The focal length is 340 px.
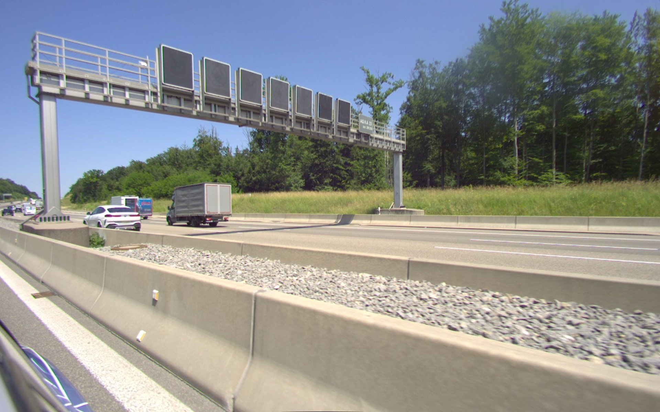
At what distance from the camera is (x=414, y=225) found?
988 inches

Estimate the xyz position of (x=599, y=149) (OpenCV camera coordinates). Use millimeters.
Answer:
(43537, -8549, 54312)

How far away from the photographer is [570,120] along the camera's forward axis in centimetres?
5141

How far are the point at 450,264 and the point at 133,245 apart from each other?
7.91m

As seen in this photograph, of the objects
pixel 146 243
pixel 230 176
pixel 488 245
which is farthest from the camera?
pixel 230 176

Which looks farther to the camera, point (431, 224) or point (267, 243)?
point (431, 224)

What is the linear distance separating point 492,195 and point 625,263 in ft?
74.6

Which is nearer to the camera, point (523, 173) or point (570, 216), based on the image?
point (570, 216)

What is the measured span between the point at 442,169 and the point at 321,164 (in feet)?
85.4

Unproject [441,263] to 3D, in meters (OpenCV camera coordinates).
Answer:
(2.93, 1.43, 8.61)

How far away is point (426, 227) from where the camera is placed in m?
23.7

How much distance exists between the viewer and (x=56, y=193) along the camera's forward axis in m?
12.2

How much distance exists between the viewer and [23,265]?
8571 millimetres

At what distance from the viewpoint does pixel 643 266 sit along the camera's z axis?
25.9 feet

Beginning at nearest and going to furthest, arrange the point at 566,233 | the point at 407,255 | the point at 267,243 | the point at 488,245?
1. the point at 407,255
2. the point at 488,245
3. the point at 267,243
4. the point at 566,233

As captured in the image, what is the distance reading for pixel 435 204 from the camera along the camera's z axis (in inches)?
1162

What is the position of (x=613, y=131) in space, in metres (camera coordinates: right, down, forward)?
(49.75, -12.32, 59.23)

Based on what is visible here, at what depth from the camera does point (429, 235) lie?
1772 centimetres

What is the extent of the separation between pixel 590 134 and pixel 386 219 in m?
50.7

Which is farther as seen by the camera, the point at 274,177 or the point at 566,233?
the point at 274,177

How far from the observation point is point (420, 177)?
58.8m

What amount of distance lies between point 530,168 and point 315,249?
168 ft

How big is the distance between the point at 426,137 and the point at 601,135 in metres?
28.0
